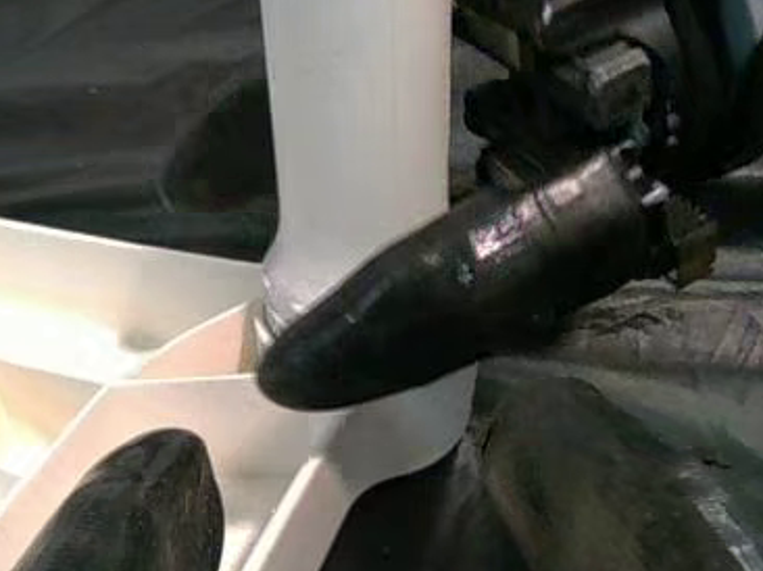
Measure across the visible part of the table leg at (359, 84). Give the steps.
Actual size ≈ 3.4 cm
Endpoints: (269, 84), (449, 84)
Size in the image = 449 - 269 = 180 px
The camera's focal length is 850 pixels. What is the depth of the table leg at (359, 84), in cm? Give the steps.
Depth = focal length * actual size / size in the image = 850 * 3.4 / 180 = 16.1 cm
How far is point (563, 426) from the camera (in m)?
0.09
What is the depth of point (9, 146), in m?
0.35
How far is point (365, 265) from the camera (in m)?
0.15
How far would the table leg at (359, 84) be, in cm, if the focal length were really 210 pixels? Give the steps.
Depth = focal length * actual size / size in the image = 210 * 3.4 / 180 = 4.0 cm
